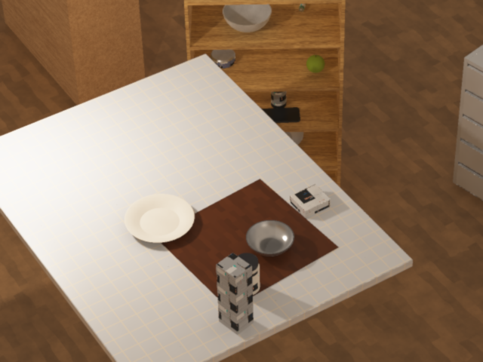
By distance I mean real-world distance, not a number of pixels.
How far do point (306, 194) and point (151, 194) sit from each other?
0.433m

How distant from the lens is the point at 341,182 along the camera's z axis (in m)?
5.760

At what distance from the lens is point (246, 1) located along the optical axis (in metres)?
5.048

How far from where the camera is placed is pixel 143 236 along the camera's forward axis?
427.9 cm

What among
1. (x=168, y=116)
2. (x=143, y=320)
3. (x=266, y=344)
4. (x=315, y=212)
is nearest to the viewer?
(x=143, y=320)

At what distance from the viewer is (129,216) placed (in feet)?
14.217

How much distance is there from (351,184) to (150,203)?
1525mm

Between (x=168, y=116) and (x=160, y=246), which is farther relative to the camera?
(x=168, y=116)

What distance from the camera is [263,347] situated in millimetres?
5183

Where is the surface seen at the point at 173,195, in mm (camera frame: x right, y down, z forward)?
(-189, 41, 4387)

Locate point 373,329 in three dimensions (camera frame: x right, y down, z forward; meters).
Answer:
(0.440, 0.495, 5.230)

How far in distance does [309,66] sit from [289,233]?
119.3cm

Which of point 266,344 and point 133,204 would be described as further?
point 266,344

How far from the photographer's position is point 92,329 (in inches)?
159.64

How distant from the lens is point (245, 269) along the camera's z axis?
12.808 ft

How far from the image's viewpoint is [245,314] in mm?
4008

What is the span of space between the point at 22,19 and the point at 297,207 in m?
2.323
